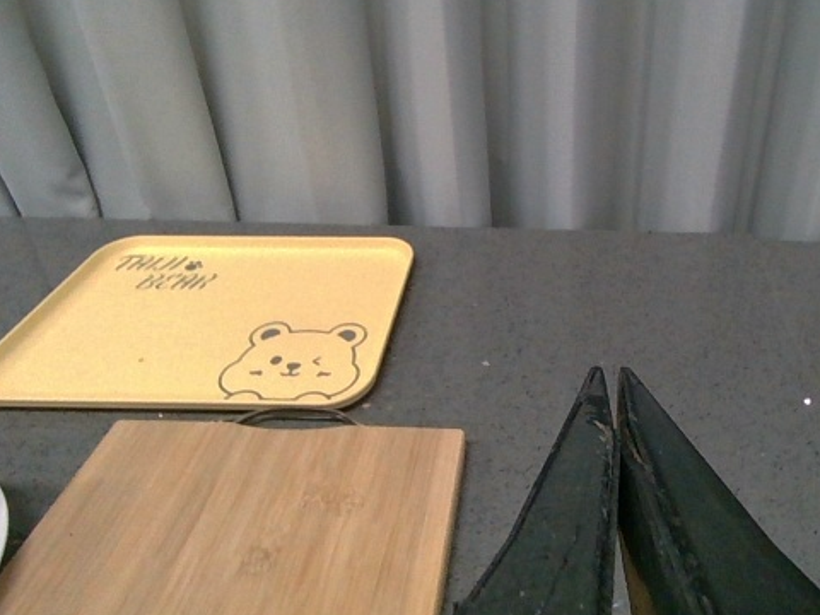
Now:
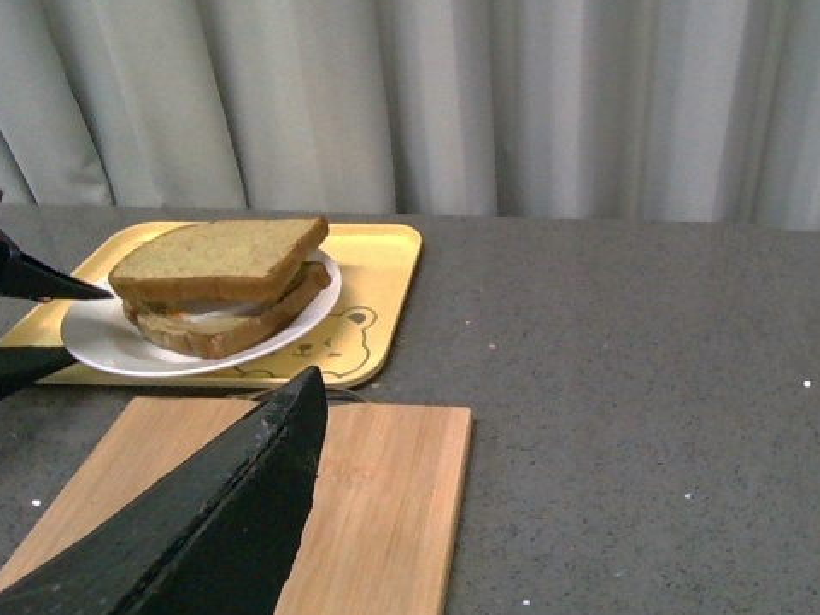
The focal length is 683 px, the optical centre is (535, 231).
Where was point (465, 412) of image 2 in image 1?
[458, 434]
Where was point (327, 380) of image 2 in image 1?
[316, 401]
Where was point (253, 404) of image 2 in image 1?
[240, 427]
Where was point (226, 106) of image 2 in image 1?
[214, 116]
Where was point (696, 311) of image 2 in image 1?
[693, 326]
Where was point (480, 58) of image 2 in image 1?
[473, 68]
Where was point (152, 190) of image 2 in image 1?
[139, 201]
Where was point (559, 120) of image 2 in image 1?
[553, 130]
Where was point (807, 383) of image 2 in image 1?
[807, 401]
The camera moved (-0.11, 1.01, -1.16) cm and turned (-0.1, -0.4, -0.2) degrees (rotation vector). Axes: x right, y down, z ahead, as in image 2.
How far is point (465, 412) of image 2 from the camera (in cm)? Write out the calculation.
Match in image 1: (458, 434)
Lens distortion: small
Without the rotation = (458, 434) rotated by (0.1, 0.4, 0.2) degrees = (462, 432)
Parallax in y = 432 - 412 = 20 px
Pixels from centre = 432 - 231 = 201 px
Depth = (focal length · move down - pixels from centre · move ahead) / parallax = (683 · 1.01 - 201 · (-1.16)) / 20 = (689.83 - (-233.16)) / 20 = 922.99 / 20 = 46.1 cm
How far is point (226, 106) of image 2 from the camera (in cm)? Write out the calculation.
Match in image 1: (214, 116)
Lens distortion: small
Without the rotation = (214, 116) rotated by (0.1, 0.4, 0.2) degrees = (220, 114)
Parallax in y = 114 - 106 = 8 px, too small to triangulate
Depth by eye ≈ 70.4 cm
